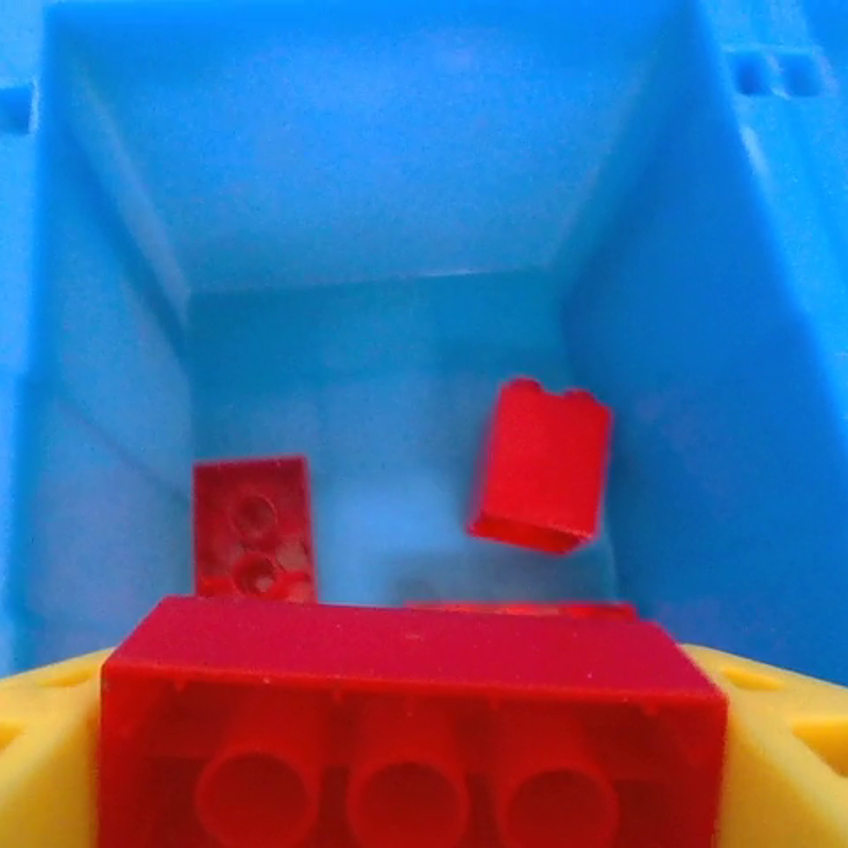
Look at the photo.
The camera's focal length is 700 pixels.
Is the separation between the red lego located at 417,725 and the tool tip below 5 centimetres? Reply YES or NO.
YES.
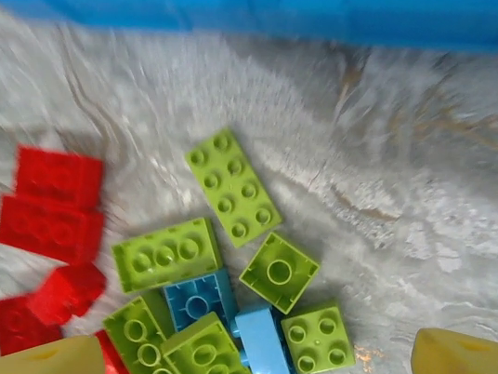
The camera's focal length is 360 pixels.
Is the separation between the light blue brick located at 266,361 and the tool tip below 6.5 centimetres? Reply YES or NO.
NO.
